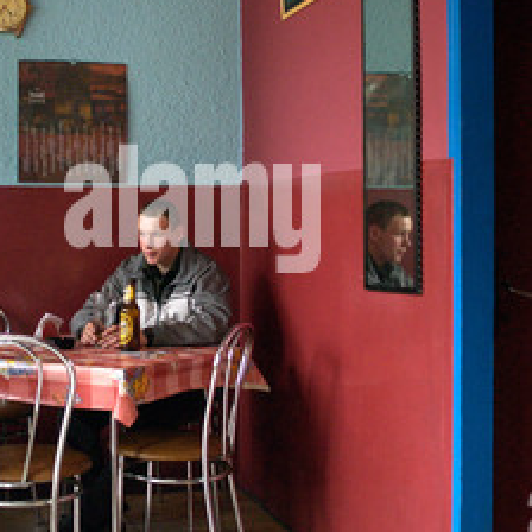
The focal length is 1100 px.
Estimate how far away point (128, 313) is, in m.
3.979
